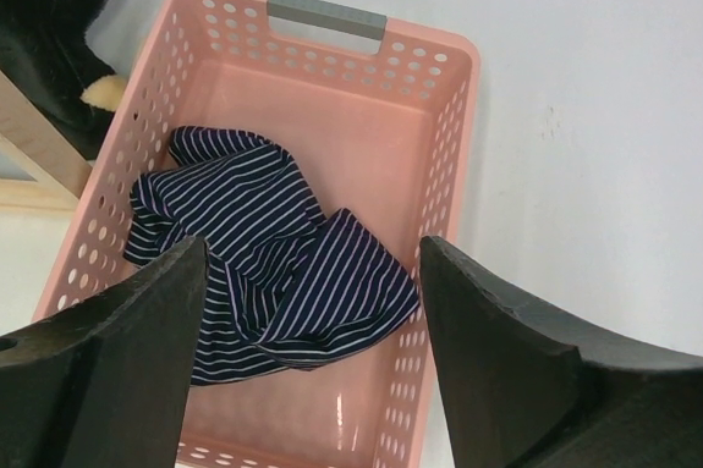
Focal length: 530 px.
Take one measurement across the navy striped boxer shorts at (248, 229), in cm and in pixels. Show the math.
Real size ≈ 18.6 cm
Edges: (192, 125), (321, 366)
Apparent size = √((321 − 192)² + (366 − 125)²) = 273 px
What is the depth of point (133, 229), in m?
0.352
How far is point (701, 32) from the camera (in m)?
0.461
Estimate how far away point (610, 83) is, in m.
0.437
